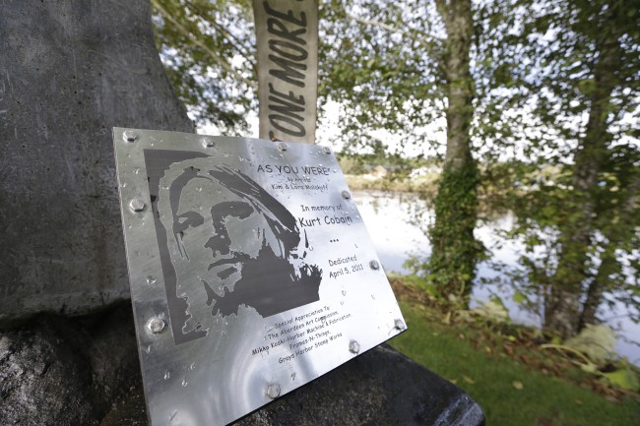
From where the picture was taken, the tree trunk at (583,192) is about 3.19 m away.
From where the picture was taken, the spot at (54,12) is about 1.86 m away.
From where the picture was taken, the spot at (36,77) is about 1.80 m away.
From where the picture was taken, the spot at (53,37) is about 1.86 m away.
